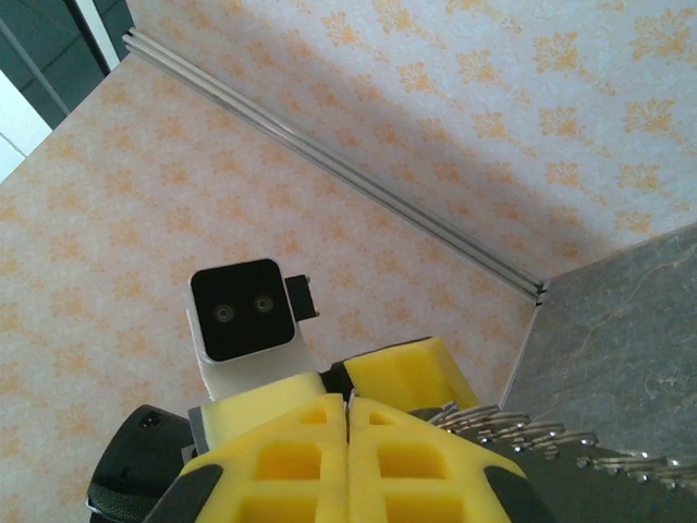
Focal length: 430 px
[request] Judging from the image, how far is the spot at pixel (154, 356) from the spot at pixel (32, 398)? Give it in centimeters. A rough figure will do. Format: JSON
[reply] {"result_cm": 18}
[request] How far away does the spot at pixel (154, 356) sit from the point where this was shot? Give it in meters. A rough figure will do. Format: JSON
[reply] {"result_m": 0.70}
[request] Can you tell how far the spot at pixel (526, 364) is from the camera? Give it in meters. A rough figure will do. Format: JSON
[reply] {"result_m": 0.72}
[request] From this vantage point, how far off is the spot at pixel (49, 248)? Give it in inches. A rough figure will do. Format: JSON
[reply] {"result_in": 28}
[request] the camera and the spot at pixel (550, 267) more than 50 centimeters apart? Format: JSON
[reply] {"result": true}
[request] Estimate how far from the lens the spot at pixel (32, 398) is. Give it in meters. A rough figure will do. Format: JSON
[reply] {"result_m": 0.65}
